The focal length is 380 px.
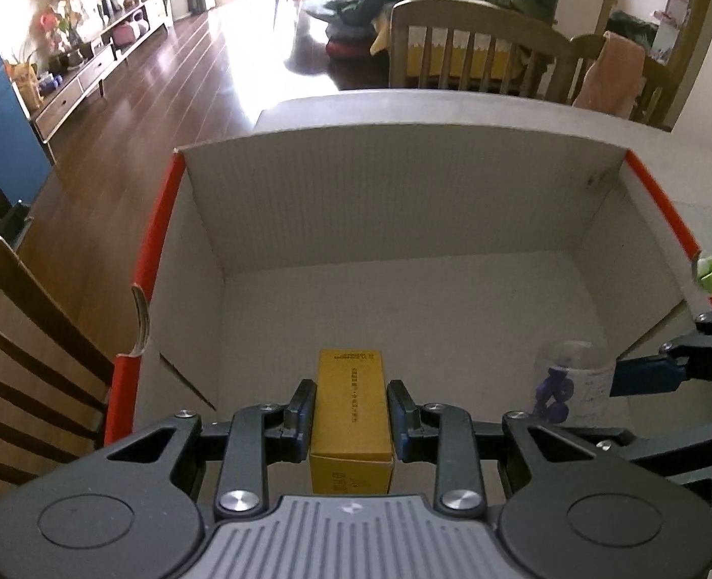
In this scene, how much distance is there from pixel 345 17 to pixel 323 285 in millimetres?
2183

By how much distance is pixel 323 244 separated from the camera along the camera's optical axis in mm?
247

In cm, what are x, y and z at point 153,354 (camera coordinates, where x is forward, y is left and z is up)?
(12.7, 7.6, -2.4)

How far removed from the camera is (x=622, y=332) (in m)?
0.216

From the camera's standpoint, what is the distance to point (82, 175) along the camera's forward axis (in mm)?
1517

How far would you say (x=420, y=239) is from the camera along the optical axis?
0.826 feet

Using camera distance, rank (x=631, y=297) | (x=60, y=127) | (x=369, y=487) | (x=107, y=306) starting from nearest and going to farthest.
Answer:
(x=369, y=487), (x=631, y=297), (x=107, y=306), (x=60, y=127)

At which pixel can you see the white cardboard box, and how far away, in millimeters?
(406, 199), 224 millimeters

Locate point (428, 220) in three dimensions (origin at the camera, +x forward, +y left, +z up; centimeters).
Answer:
(23.9, -4.6, 4.4)

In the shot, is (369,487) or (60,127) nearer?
(369,487)

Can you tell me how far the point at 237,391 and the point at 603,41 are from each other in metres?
1.146

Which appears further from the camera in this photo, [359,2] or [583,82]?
[359,2]

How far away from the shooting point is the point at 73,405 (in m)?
0.868

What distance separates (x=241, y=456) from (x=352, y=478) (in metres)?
0.055

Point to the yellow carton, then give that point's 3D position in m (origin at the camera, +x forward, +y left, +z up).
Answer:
(351, 402), at (0.137, 0.002, -0.042)

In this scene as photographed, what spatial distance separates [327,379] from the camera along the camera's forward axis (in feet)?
0.484

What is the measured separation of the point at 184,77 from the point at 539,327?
2.658 m

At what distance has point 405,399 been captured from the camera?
126 millimetres

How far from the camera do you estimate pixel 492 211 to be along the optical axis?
9.31 inches
